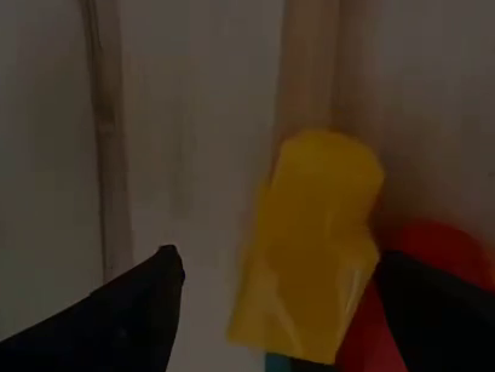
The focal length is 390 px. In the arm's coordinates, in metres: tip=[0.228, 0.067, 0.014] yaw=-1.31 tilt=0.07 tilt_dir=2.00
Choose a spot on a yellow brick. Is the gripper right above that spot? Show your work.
Yellow brick: pixel (306, 238)
Spot straight below the gripper: (286, 268)
Error right in the image ≈ 0.005 m
Error up in the image ≈ 0.013 m
Image right, in the arm's axes = (cos(yaw), sin(yaw)) = (cos(-1.31), sin(-1.31)) = (0.258, -0.966)
Image up, in the arm's axes = (-sin(yaw), cos(yaw)) = (0.966, 0.258)
Move = error right × image right + error up × image up = 0.005 × (0.258, -0.966) + 0.013 × (0.966, 0.258) = (0.014, -0.001) m
Goal = tip + move = (0.228, 0.067) + (0.014, -0.001) = (0.242, 0.066) m
Distance to move = √(0.014² + (-0.001)²) = 0.014 m
Lined up (within 0.02 m)? 0.014 < 0.02, so yes
